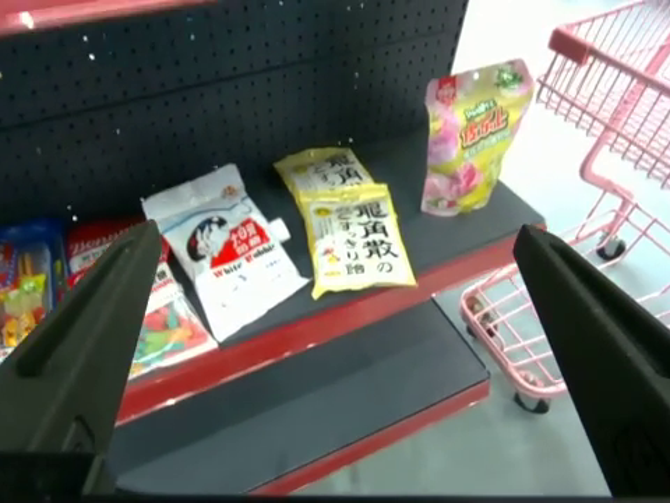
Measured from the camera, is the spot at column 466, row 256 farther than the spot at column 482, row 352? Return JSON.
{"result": false}
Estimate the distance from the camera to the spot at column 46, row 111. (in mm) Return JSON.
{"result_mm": 523}
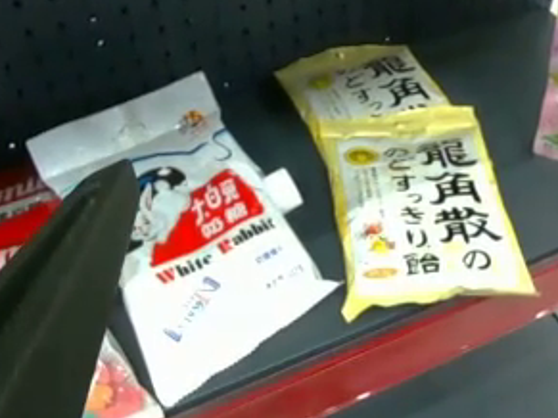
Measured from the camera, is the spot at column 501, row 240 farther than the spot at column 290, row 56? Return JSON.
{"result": false}
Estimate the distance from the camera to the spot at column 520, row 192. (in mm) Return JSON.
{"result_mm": 487}
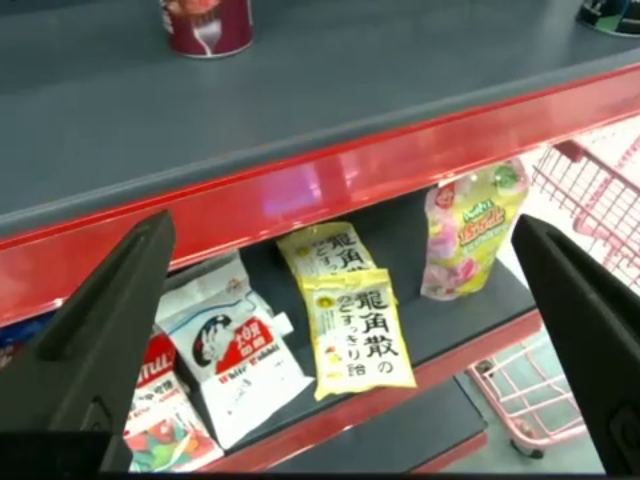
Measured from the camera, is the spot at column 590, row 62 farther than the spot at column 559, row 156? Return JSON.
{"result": false}
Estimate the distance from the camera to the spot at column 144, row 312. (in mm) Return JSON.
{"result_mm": 105}
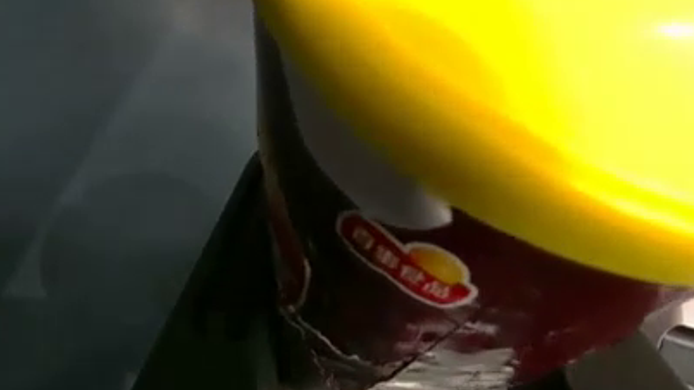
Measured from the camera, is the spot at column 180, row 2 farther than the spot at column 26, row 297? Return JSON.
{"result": true}
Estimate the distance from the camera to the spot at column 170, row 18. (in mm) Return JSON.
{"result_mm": 275}
